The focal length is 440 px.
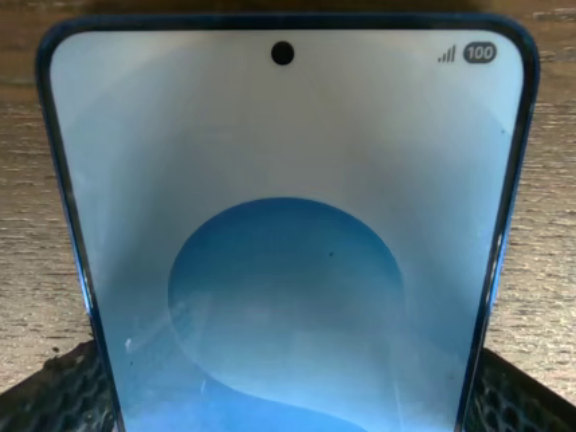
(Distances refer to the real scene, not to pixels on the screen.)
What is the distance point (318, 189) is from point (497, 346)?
0.196 feet

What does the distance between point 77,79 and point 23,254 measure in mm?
45

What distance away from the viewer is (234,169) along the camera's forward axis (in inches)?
2.64

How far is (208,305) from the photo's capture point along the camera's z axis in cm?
7.9

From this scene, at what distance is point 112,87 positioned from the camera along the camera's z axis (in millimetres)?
63

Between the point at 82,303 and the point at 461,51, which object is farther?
the point at 82,303

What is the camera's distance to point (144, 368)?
0.284 ft

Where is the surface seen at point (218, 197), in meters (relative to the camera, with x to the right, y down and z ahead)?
(-0.011, -0.003, 0.069)

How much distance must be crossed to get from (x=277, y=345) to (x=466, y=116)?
0.171 feet

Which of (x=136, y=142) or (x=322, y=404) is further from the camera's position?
(x=322, y=404)

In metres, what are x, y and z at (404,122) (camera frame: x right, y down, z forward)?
(0.017, -0.014, 0.063)

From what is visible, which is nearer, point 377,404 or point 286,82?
point 286,82

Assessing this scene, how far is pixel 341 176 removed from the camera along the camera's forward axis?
67 mm

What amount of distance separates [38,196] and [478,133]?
7.9 centimetres

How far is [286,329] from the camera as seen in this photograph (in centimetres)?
8.1

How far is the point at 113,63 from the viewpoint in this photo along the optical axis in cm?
6.2

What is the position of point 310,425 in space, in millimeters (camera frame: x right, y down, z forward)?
(5, 44, 92)

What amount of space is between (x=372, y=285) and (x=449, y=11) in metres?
0.047

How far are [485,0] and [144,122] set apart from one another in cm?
5.7

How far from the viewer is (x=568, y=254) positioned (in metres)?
0.086

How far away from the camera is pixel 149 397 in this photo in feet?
0.295
